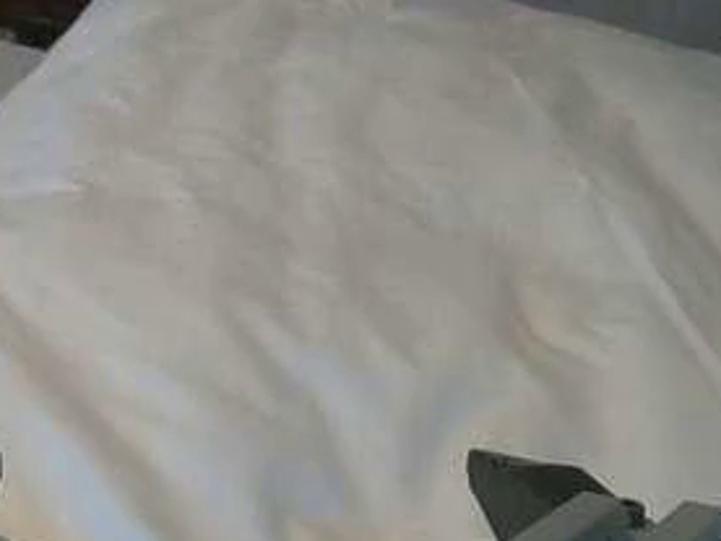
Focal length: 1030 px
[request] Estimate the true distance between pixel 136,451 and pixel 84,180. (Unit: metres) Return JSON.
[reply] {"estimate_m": 0.250}
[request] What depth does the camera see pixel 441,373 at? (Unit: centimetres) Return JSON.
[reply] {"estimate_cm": 46.2}
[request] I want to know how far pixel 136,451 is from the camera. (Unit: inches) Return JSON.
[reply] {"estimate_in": 14.2}
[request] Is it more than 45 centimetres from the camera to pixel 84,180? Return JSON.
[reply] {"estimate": true}
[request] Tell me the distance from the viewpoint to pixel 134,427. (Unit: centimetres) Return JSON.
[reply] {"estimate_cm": 37.1}
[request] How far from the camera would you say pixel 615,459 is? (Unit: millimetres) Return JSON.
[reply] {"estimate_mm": 443}
